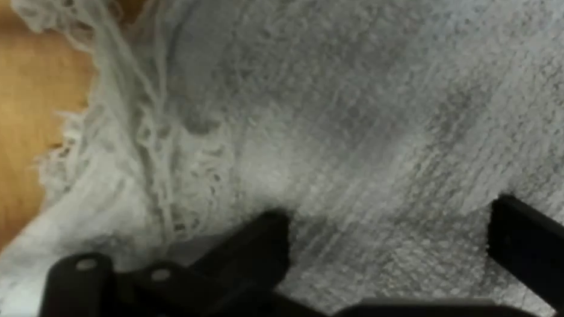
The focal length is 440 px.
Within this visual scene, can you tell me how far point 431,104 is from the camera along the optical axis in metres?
0.131

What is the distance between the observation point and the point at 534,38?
0.437 feet

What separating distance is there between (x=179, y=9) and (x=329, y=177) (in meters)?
0.065

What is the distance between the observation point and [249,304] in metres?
0.094

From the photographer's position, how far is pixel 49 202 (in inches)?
5.23

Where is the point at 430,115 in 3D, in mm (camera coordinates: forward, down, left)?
(132, -13, -45)

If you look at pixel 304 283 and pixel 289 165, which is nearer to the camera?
pixel 304 283

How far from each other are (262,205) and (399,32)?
0.217 feet

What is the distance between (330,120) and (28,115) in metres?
0.087

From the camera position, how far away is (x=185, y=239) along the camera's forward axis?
0.137 m

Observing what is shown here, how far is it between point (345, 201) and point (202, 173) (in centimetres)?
4.4

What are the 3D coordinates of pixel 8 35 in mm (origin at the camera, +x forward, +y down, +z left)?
(121, -34, 75)

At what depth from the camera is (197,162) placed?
0.435ft

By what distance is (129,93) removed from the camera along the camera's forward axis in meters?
0.124

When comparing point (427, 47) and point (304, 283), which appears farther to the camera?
point (427, 47)

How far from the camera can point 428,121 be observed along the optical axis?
0.434 feet

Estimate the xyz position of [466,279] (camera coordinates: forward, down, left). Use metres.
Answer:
(0.150, 0.041, -0.062)

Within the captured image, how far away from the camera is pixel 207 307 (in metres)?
0.095

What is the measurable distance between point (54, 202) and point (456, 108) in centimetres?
12.3

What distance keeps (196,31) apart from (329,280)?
8.8cm
